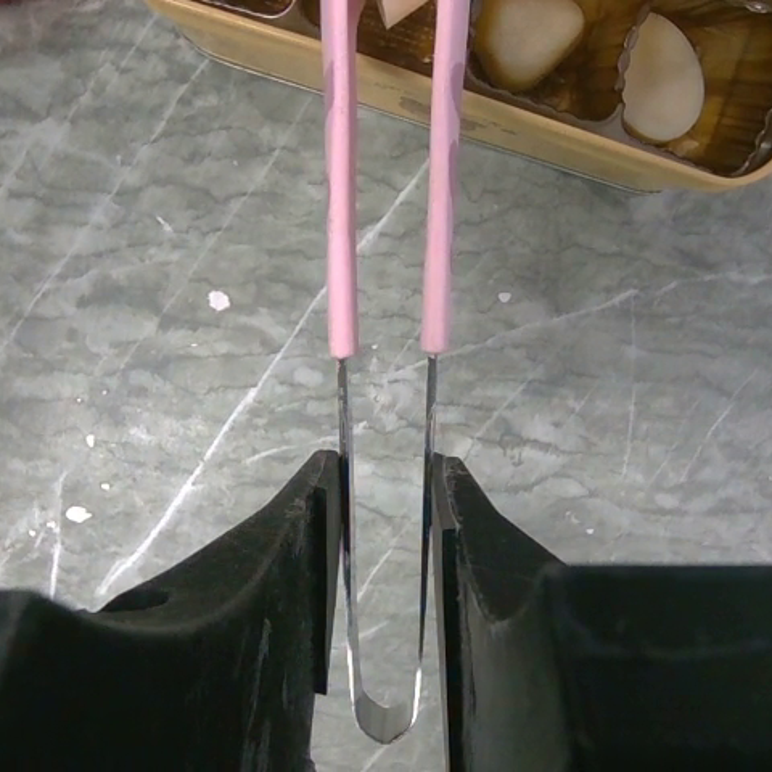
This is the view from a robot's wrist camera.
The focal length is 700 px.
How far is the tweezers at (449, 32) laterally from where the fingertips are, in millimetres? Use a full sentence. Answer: The lateral offset of the tweezers at (449, 32) from the gripper fingertips is 12 mm right.
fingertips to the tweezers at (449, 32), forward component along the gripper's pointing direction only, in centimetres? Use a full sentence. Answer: The gripper's remaining advance to be level with the tweezers at (449, 32) is 6.0 cm.
